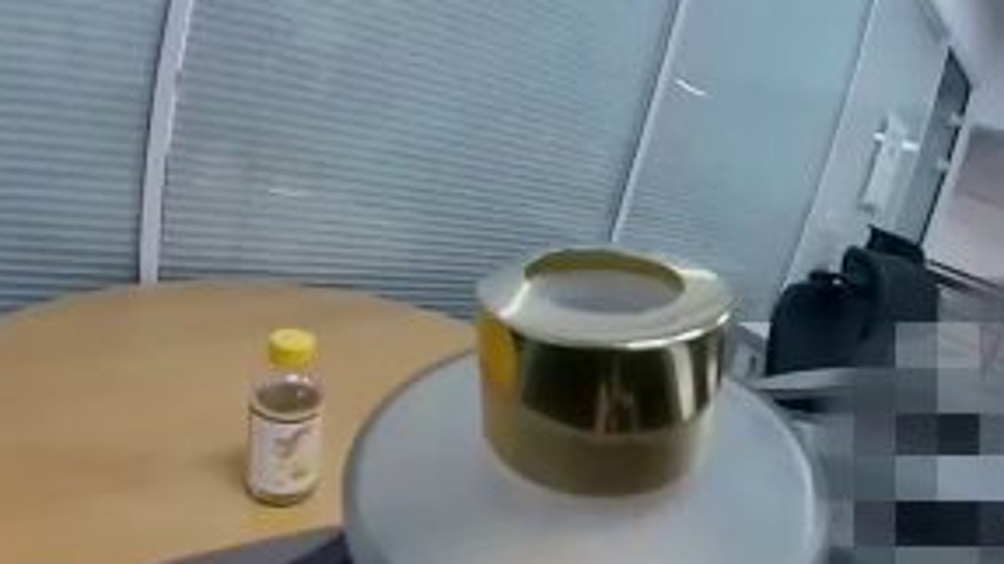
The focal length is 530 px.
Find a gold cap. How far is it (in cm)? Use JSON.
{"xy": [596, 348], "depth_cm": 4.8}
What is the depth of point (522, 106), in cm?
116.9
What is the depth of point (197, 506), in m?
0.412
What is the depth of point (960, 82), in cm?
299.3
